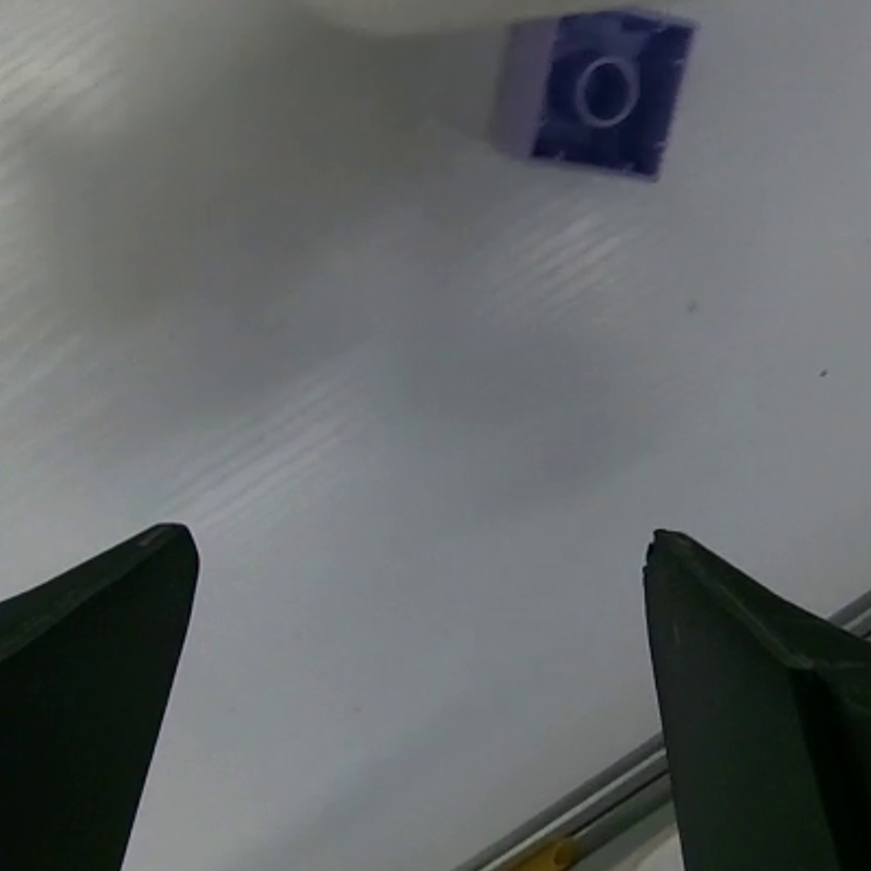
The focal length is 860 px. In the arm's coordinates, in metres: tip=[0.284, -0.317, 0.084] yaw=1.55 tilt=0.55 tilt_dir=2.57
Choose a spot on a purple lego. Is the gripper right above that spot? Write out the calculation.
Purple lego: pixel (597, 92)
Going straight down, the gripper lands at: (333, 416)
Offset right in the picture: about 0.052 m
Offset up in the picture: about 0.072 m
Picture right, in the arm's axes = (cos(yaw), sin(yaw)) = (cos(1.55), sin(1.55)) = (0.021, 1.000)
Picture up, in the arm's axes = (-sin(yaw), cos(yaw)) = (-1.000, 0.021)
Move = offset right * picture right + offset up * picture up = 0.052 * (0.021, 1.000) + 0.072 * (-1.000, 0.021) = (-0.071, 0.054) m
Goal = tip + move = (0.284, -0.317) + (-0.071, 0.054) = (0.213, -0.263) m
Distance to move = sqrt((-0.071)^2 + 0.054^2) = 0.089 m
Lined up (within 0.02 m)? 0.089 >= 0.02, so no
